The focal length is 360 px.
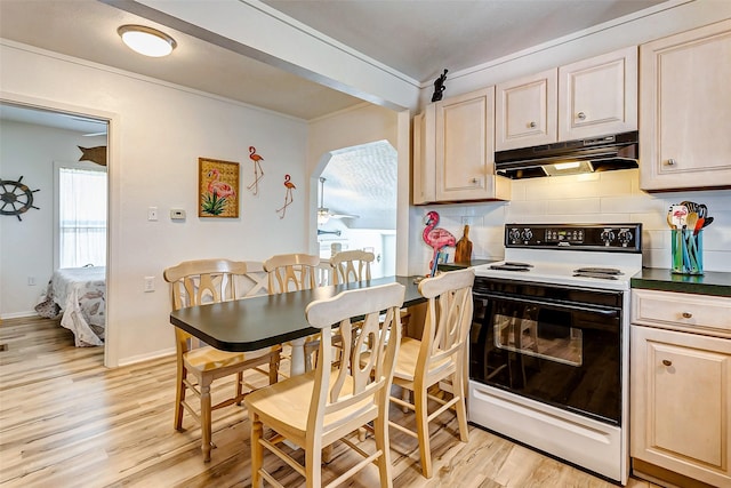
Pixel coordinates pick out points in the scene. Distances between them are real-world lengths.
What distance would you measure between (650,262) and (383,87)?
2.05 metres

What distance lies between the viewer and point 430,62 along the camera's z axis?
263cm

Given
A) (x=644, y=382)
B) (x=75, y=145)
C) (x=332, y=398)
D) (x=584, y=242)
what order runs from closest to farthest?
(x=332, y=398), (x=644, y=382), (x=584, y=242), (x=75, y=145)

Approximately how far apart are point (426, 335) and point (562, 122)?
4.80 ft

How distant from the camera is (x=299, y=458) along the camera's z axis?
1.84 metres

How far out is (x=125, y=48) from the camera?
2553 mm

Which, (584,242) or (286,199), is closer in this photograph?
(584,242)

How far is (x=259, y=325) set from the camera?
1.43 metres

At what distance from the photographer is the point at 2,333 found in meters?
3.91

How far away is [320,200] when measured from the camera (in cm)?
719

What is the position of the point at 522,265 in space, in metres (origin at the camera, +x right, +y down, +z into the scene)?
(0.98, 0.14, 2.26)

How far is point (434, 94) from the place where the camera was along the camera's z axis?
9.07 ft

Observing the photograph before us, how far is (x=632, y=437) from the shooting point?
1.67 metres

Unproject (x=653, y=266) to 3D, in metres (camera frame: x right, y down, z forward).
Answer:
(1.63, 0.13, 2.04)

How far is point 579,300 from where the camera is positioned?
67.6 inches

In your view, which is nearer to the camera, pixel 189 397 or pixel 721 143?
pixel 721 143

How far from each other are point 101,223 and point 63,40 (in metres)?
3.49

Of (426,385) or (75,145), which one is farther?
(75,145)

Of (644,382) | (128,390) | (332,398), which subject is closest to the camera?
(332,398)

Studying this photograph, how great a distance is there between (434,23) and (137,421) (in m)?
2.96

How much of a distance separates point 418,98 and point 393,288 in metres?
2.15

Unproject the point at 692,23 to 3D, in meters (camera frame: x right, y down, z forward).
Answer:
(1.71, -1.15, 1.89)

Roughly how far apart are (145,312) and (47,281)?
2.86m
